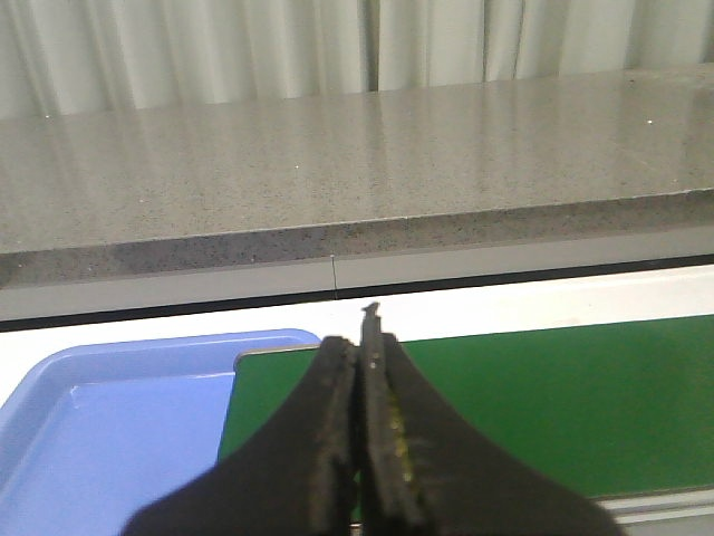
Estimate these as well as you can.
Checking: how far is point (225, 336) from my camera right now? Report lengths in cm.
Close to 50.1 cm.
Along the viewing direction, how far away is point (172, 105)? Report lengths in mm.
Depth: 1138 mm.
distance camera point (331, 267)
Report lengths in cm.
Estimated at 58.8 cm.
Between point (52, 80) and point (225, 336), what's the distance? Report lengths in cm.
It's about 84.1 cm.
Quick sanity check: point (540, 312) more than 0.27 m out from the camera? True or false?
True
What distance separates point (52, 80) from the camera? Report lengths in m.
I'd estimate 1.071 m.
